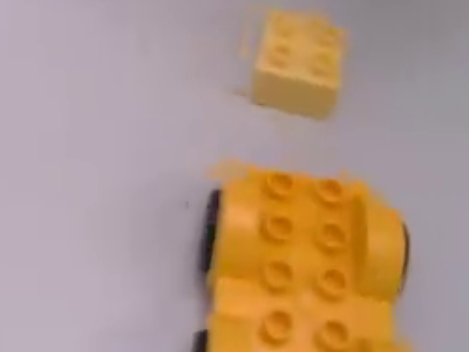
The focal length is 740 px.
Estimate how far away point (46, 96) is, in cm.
28.2
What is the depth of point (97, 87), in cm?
28.7
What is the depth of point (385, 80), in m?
0.300
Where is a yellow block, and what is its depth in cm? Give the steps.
Position in the image: (298, 64)
Opposite edges: (288, 112), (309, 16)
Apparent size = √((309 - 288)² + (112 - 16)²) = 98 px
True size ≈ 4.0 cm
Distance from the camera = focal length × true size / apparent size = 740 × 4.0 / 98 = 30.2 cm
